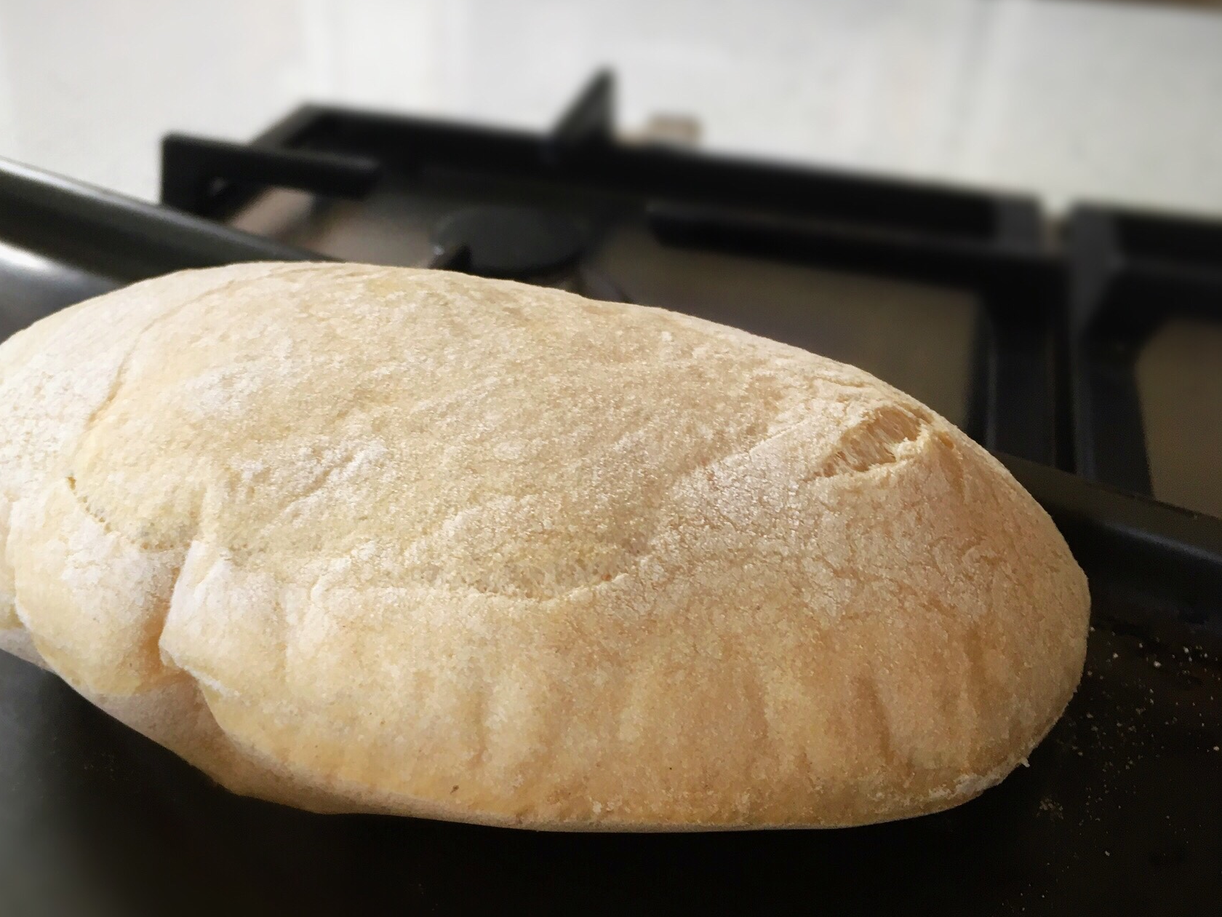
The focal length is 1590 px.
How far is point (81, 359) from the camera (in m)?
0.392
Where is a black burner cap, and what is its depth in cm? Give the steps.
Location: (506, 240)
Endpoints: (433, 241), (588, 239)
Span in pixels = √((588 − 433)² + (241 − 239)²) = 155 px
Real span ≈ 5.3 cm
Depth = focal length × real span / span in pixels = 1590 × 5.3 / 155 = 54.4 cm
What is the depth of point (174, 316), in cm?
39.9
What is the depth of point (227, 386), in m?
0.375
